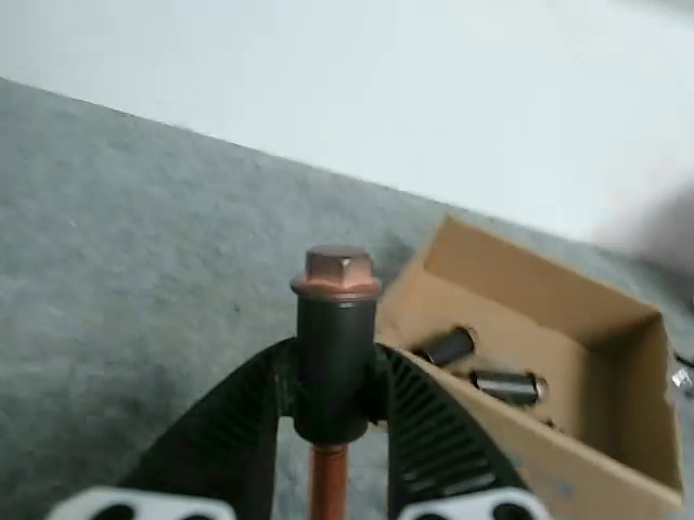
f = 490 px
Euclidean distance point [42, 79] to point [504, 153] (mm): 427
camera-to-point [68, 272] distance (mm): 277
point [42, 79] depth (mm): 446
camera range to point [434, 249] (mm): 352
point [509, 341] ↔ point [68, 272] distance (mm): 270
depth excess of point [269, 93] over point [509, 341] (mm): 109
